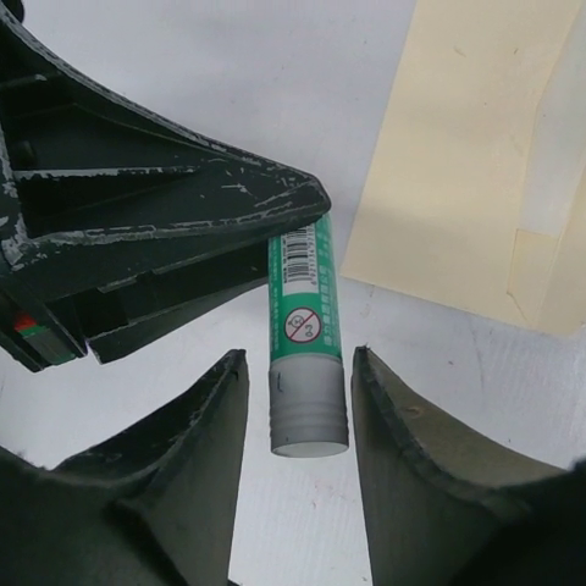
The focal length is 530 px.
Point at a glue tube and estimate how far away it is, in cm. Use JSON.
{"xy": [308, 377], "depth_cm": 13.1}
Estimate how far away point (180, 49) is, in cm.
38.7
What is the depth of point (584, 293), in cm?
25.7
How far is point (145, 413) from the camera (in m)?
0.38
